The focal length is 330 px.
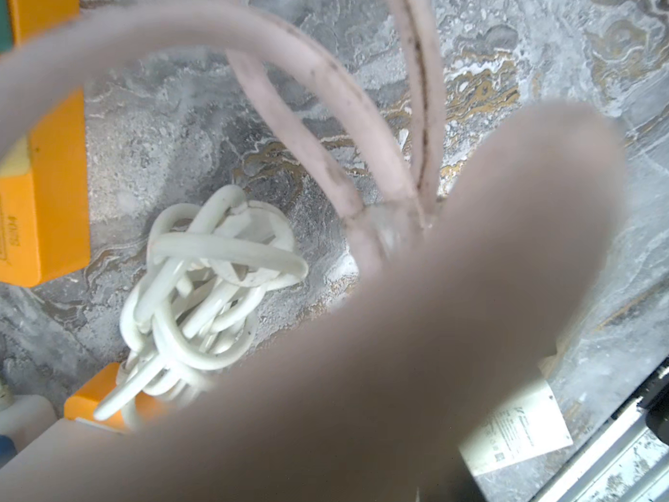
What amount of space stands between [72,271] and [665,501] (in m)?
0.394

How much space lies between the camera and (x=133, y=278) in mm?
218

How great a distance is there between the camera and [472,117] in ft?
0.517

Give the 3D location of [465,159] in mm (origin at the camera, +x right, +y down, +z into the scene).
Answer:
(69, -45, 163)

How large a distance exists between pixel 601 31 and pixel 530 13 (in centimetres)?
3.4

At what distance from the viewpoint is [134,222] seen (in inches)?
8.15

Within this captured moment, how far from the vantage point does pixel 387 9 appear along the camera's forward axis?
5.96 inches

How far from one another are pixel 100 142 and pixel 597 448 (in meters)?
0.346

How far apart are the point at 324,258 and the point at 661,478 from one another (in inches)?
9.79

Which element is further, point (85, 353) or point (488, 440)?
point (85, 353)

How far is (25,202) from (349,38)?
7.02 inches

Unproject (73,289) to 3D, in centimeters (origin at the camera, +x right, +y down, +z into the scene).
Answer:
(-16.7, 2.3, 22.8)

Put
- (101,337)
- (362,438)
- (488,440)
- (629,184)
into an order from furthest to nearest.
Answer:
(101,337) > (488,440) > (629,184) > (362,438)

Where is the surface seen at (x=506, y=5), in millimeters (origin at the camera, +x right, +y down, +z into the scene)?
(81, -106, 142)

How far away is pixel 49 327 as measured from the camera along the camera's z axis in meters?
0.240

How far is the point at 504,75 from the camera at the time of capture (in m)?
0.150

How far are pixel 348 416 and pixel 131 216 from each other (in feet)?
0.604

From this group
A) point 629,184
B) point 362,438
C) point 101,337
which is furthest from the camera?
point 101,337

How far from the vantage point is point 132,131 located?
0.192m

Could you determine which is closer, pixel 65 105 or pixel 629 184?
pixel 629 184

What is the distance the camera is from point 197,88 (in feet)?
0.587

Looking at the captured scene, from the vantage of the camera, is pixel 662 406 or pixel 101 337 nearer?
pixel 662 406

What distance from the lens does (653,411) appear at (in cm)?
17.9
